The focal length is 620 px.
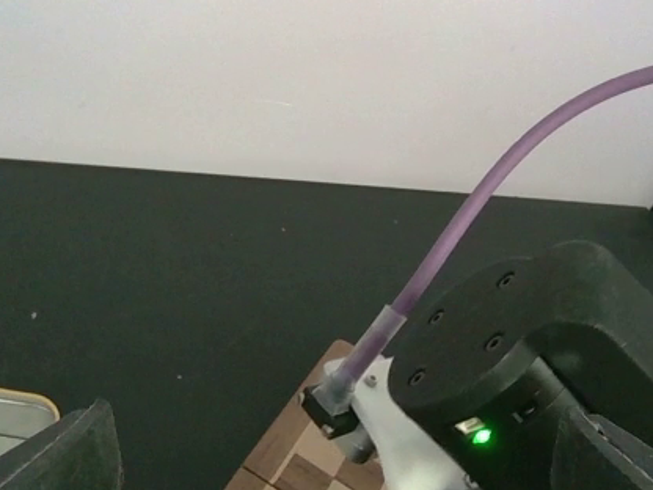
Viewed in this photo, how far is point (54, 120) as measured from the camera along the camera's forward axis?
0.599m

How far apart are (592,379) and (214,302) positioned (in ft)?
1.363

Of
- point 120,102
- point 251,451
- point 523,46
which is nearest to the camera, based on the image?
point 251,451

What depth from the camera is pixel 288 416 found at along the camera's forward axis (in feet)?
1.433

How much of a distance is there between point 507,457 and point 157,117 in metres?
0.546

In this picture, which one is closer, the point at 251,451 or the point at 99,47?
the point at 251,451

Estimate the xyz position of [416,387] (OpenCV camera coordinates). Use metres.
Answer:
(0.026, 0.040, 0.176)

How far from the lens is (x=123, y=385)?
0.447 metres

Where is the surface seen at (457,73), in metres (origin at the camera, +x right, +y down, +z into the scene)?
(0.146, -0.191, 0.679)

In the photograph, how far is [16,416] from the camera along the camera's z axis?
377mm

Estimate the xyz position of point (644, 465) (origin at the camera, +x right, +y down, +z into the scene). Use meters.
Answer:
(0.038, 0.026, 0.072)

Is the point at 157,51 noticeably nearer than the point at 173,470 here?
No

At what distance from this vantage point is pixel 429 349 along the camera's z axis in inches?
7.41

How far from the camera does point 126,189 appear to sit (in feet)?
2.003

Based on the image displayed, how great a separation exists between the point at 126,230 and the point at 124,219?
1.6 centimetres

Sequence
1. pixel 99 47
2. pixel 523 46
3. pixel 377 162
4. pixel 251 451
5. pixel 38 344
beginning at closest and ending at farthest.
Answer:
pixel 251 451 → pixel 38 344 → pixel 99 47 → pixel 523 46 → pixel 377 162

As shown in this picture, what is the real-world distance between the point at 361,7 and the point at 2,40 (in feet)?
1.078

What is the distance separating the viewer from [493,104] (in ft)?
2.370

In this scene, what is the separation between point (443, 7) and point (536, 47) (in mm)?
134

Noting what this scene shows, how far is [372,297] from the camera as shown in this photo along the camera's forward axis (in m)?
0.589

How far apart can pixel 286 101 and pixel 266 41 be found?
72 millimetres

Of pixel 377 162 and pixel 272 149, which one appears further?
pixel 377 162

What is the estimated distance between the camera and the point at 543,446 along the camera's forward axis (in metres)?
0.153
